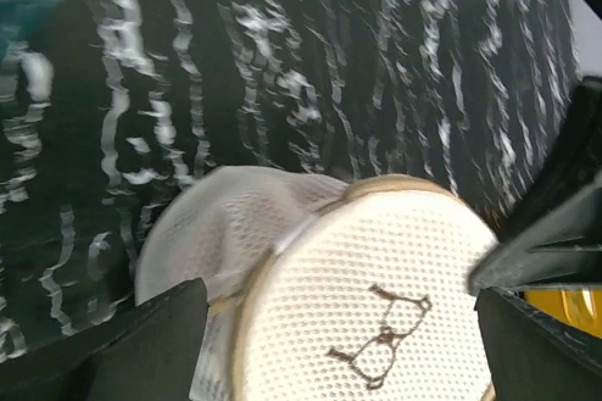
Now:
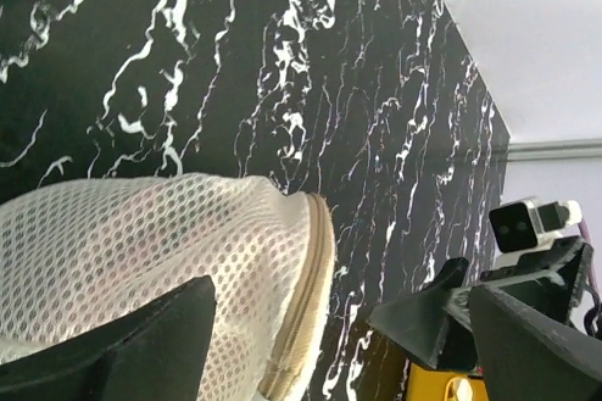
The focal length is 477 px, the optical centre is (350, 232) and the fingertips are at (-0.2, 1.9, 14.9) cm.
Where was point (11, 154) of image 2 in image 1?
[55, 256]
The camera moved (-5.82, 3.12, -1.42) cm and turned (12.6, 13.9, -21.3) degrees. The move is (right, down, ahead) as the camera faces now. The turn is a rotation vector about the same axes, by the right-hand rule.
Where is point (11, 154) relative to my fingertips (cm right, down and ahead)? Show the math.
In image 1: (55, 256)
Lens distortion: small
With the camera's turn undone = (55, 256) rotated by (-12.6, -13.9, 21.3) degrees = (-146, 218)
Shift in x = -146 − 11 = -157 px
Pixels from centre = -146 − 350 = -496 px
Depth = (focal length × move right − pixels from centre × move ahead) / shift = (477 × (-5.82) − (-496) × (-1.42)) / (-157) = (-2776.14 − 704.32) / (-157) = -3480.46 / (-157) = 22.2 cm
Right of the camera ≈ -16.0 cm
Down from the camera ≈ -3.7 cm
From the fingertips = (right, down, depth) − fingertips = (-16.0, -3.7, 22.2) − (-0.2, 1.9, 14.9) = (-15.8, -5.6, 7.3) cm
Between the fingers? no
